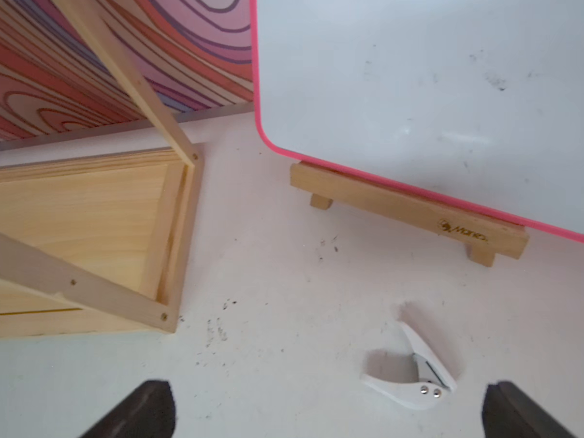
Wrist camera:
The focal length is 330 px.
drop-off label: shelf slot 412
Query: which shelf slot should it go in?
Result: slot 412
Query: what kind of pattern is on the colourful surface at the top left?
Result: wavy, swirling stripes
Query: Which object has the greater depth, the surface at (196, 186) or the surface at (329, 67)? Answer in JSON.
Result: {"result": "surface at (196, 186)"}
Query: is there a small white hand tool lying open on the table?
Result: yes, there's a small white one with its two handles spread apart.
Query: i need the depth for the surface at (107, 33)
Report lengths in cm. Answer in JSON.
Result: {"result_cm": 26.3}
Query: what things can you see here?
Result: a whiteboard with a pink edge, a wooden stand under it, a wooden frame or box, a white hand tool and a colourful patterned surface.
Query: Which is at less depth: the surface at (51, 125) or the pink-rimmed whiteboard at (513, 78)? Answer in JSON.
Result: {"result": "pink-rimmed whiteboard at (513, 78)"}
Query: Depth estimate for the surface at (212, 312), please. Report lengths in cm. Answer in JSON.
Result: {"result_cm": 31.4}
